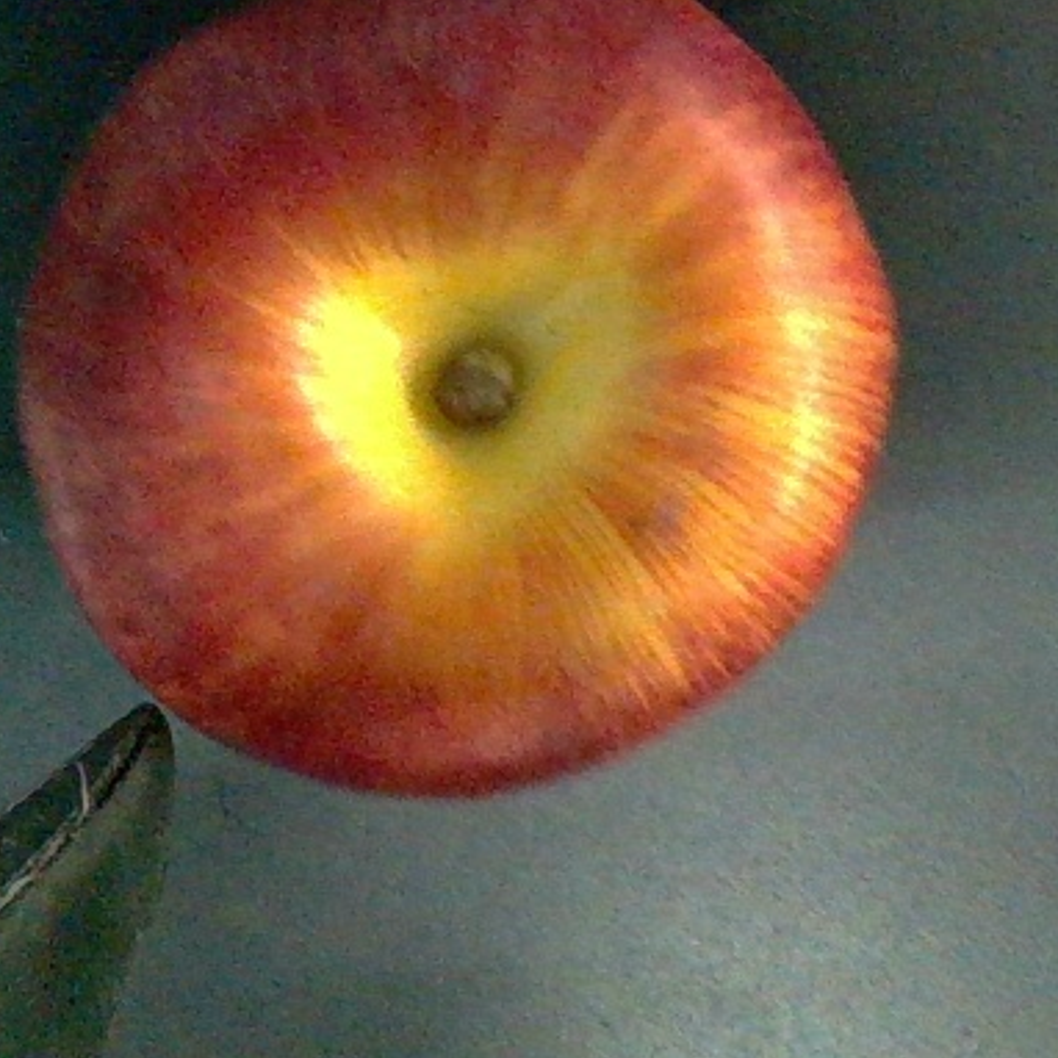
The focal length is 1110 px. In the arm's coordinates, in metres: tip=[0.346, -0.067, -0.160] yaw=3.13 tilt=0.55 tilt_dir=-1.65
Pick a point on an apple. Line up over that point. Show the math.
Apple: pixel (458, 342)
Spot straight below the gripper: (622, 753)
Error right in the picture ≈ -0.015 m
Error up in the picture ≈ 0.035 m
Picture right, in the arm's axes = (cos(yaw), sin(yaw)) = (cos(3.13), sin(3.13)) = (-1.000, 0.012)
Picture up, in the arm's axes = (-sin(yaw), cos(yaw)) = (-0.012, -1.000)
Move = error right × picture right + error up × picture up = -0.015 × (-1.000, 0.012) + 0.035 × (-0.012, -1.000) = (0.015, -0.035) m
New position = tip + move = (0.346, -0.067) + (0.015, -0.035) = (0.361, -0.102) m
Length of the move = √(0.015² + (-0.035)²) = 0.038 m
Lined up to begin with (within 0.02 m)? 0.038 ≥ 0.02, so no
